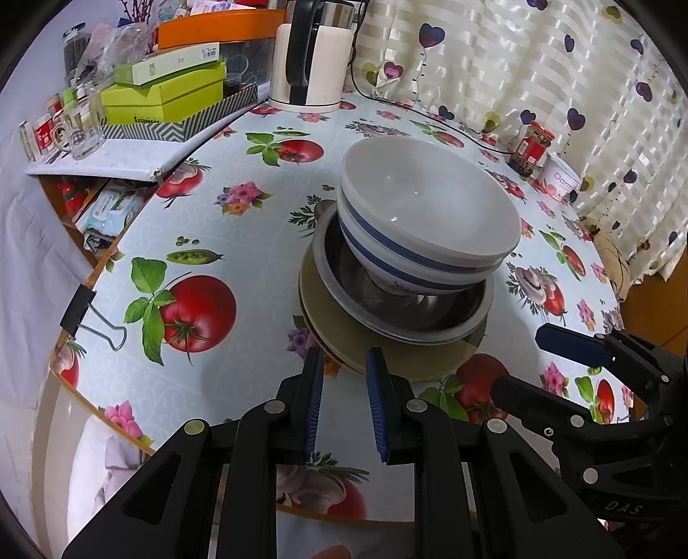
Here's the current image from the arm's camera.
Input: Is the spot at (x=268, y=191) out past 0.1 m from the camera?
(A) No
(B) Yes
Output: B
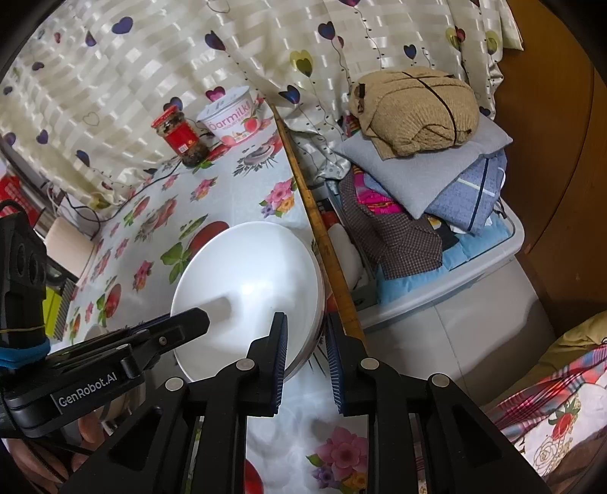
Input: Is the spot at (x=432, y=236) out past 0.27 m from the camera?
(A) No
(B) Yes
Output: B
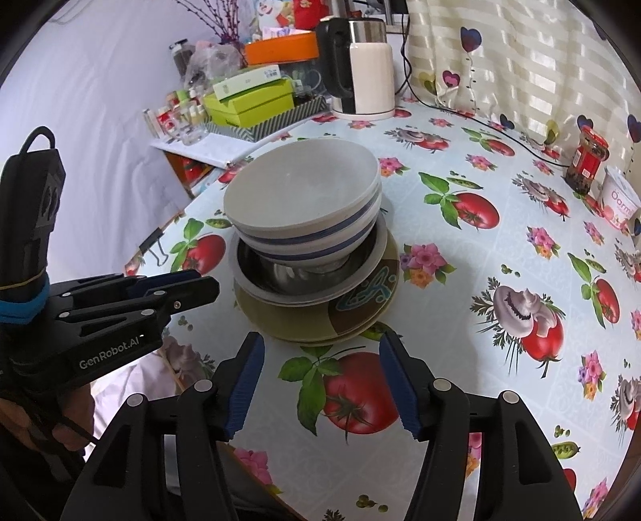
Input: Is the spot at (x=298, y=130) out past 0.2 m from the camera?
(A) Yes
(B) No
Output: A
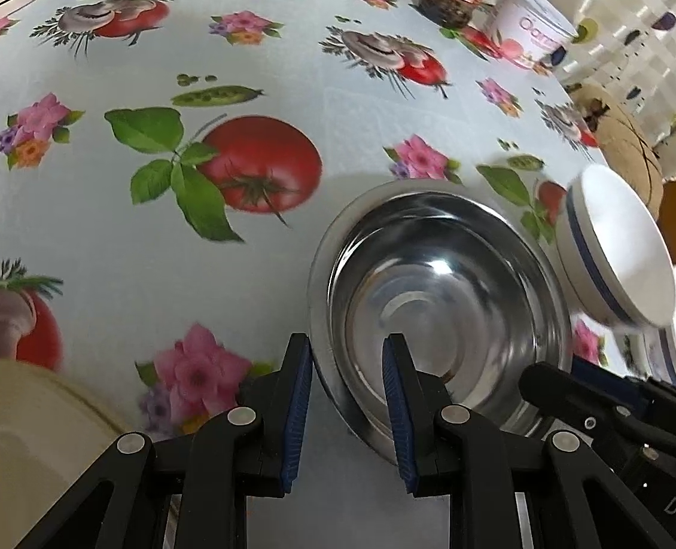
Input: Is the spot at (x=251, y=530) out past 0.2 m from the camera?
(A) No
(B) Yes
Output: A
